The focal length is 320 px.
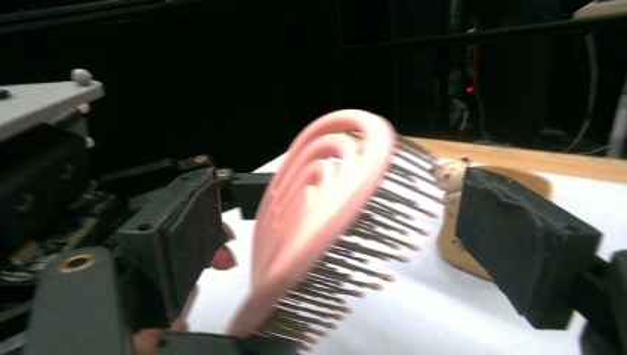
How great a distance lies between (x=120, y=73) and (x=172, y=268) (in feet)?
3.697

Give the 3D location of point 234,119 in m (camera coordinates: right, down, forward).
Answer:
(-0.320, -0.238, 1.311)

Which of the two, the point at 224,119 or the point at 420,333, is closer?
the point at 420,333

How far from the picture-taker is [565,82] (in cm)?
142.6

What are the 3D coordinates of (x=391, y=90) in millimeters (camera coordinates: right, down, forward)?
(354, -391, 1454)

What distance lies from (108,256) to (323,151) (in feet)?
0.232

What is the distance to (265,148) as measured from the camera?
1451 millimetres

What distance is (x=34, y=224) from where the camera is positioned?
122 mm

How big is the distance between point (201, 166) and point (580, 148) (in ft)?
6.097

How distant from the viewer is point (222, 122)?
1274mm

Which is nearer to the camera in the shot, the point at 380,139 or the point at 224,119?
the point at 380,139

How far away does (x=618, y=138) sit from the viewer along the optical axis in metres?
1.310

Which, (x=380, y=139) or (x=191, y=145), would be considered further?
(x=191, y=145)

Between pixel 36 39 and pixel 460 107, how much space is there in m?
1.875

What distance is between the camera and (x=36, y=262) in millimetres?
115

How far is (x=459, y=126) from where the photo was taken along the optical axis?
186.5cm

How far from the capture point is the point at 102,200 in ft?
0.469

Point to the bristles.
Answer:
(370, 244)
